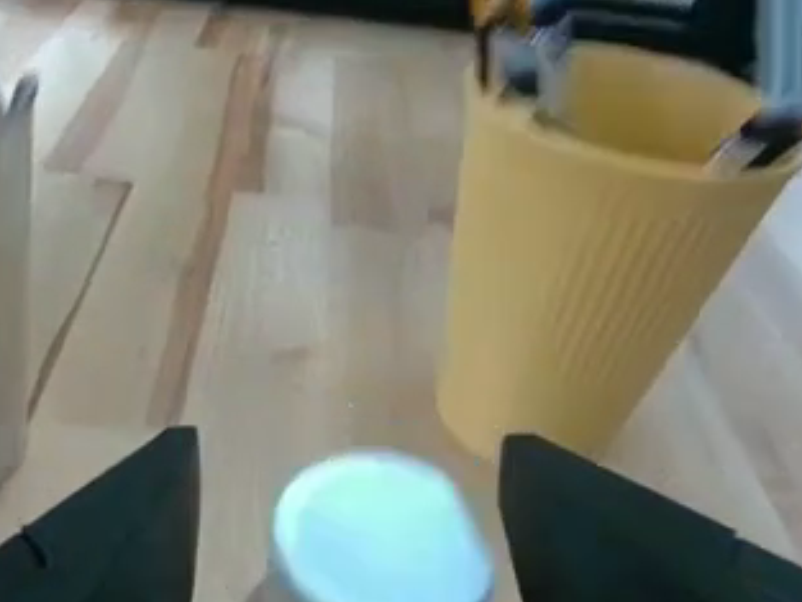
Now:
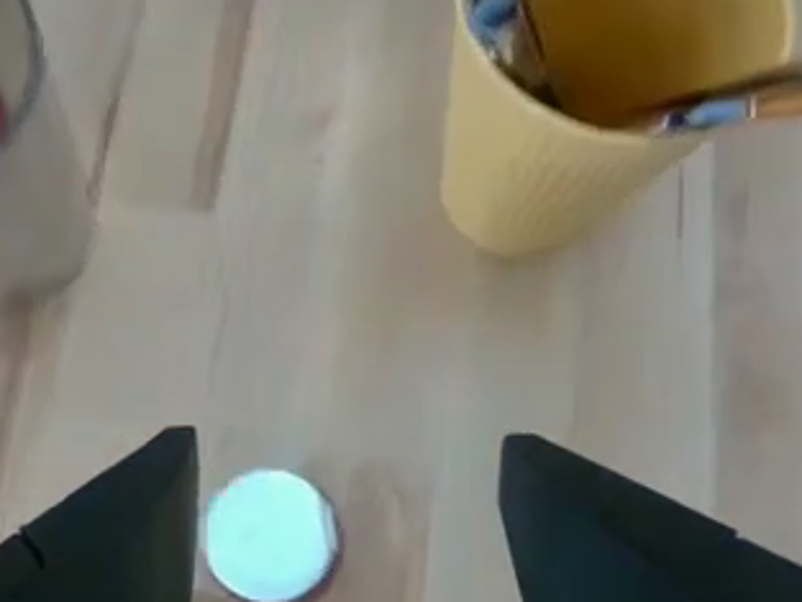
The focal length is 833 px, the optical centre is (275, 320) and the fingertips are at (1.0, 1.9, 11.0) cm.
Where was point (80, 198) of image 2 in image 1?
[18, 410]
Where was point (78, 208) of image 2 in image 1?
[13, 417]
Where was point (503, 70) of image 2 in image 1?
[545, 124]
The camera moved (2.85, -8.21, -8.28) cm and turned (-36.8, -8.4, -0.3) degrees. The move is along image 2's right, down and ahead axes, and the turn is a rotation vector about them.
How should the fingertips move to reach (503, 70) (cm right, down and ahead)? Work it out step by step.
Match in image 1: (545, 124)
Lens distortion: small
Without the rotation = (545, 124) rotated by (36.8, 8.4, 0.3) degrees = (892, -736)
Disparity in y = -736 - 70 = -806 px
Pixels from centre = -736 - 320 = -1056 px
Depth = (focal length × move down - pixels from centre × move ahead) / disparity = (833 × (-8.21) - (-1056) × (-8.28)) / (-806) = (-6838.93 - 8743.68) / (-806) = -15582.61 / (-806) = 19.3 cm
Right of the camera = (x - centre x) × depth / focal length = (503 - 275) × 19.3 / 833 = 5.3 cm
Down from the camera = (y - centre y) × depth / focal length = (70 - 320) × 19.3 / 833 = -5.8 cm
From the fingertips = (right, down, depth) - fingertips = (5.3, -5.8, 19.3) - (1.0, 1.9, 11.0) = (4.3, -7.7, 8.3) cm
Between the fingers? no
